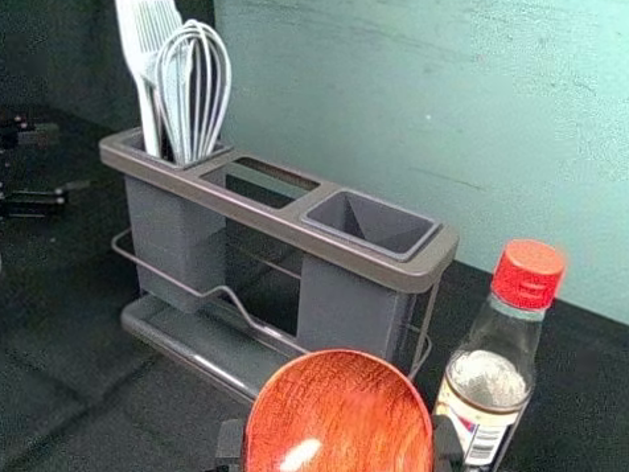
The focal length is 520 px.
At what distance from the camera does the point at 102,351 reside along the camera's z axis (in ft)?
1.325

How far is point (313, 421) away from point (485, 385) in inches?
5.76

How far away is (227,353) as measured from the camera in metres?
0.407

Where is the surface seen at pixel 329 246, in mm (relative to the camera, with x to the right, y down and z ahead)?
(8, 5, 265)

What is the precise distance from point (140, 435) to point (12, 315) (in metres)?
0.172

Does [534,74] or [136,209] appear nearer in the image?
[136,209]

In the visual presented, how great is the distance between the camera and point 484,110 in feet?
2.523

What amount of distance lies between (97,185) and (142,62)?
351 mm

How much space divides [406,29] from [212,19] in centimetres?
36.5

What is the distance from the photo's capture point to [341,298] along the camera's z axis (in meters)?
0.290

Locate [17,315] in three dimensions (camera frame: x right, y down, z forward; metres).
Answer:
(-0.249, 0.067, 0.426)

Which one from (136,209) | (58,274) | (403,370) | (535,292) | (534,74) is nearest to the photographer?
(535,292)

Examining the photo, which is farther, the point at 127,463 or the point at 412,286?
the point at 127,463

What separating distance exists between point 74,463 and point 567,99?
0.703 meters

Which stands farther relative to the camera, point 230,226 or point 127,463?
point 230,226

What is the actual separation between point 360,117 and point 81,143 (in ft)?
1.444

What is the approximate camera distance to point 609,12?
0.642 m

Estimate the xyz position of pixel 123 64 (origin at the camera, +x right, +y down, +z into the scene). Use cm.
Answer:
(-33.6, -30.3, 90.9)

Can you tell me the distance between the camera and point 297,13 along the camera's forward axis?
2.829 ft

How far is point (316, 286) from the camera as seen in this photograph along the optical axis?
29.7cm

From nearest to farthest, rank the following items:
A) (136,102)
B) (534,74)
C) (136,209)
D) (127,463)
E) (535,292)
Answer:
(535,292) → (127,463) → (136,209) → (534,74) → (136,102)

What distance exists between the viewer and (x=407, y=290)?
25.2 centimetres

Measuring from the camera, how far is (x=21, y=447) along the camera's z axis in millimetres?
330
